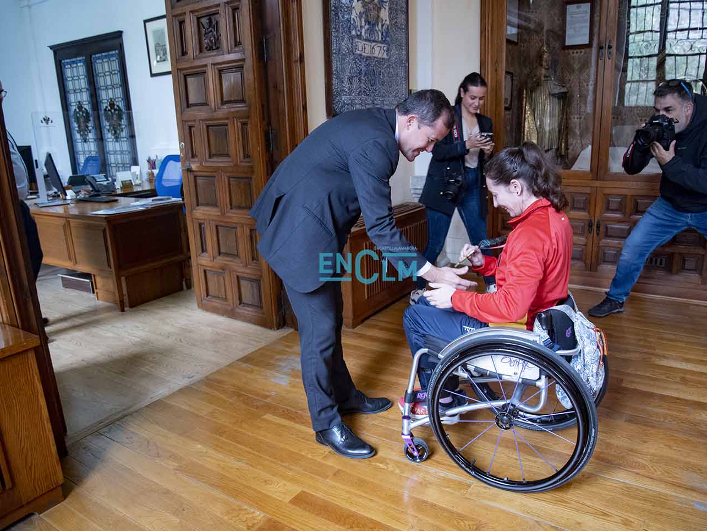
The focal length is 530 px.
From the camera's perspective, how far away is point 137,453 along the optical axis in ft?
6.74

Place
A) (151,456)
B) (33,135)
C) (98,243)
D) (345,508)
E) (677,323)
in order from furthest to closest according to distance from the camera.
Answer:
(33,135)
(98,243)
(677,323)
(151,456)
(345,508)

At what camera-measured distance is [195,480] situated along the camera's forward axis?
188 centimetres

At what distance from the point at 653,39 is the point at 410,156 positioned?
279 cm

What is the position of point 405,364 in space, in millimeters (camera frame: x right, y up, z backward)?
(270, -510, -2718)

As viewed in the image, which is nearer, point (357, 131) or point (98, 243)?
point (357, 131)

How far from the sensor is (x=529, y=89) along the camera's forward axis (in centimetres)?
412

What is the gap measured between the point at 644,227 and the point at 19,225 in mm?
3058

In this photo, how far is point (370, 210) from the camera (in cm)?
169

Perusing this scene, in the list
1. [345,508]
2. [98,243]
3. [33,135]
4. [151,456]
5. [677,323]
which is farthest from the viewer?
[33,135]

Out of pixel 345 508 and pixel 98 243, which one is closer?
pixel 345 508

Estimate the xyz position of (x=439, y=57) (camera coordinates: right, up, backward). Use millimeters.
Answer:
(652, 1573, -3999)

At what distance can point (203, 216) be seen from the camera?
3.42 metres

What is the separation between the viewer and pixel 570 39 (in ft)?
12.6

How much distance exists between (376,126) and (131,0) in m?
5.20

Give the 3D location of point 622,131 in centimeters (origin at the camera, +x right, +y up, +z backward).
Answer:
(190, 94, -369)

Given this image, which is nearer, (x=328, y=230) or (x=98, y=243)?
(x=328, y=230)

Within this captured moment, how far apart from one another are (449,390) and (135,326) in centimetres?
232

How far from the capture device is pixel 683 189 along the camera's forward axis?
2794 millimetres

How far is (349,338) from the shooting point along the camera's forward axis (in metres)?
3.07

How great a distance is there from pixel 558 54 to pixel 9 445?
407 centimetres

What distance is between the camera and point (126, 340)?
320 centimetres

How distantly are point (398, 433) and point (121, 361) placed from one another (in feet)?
5.44
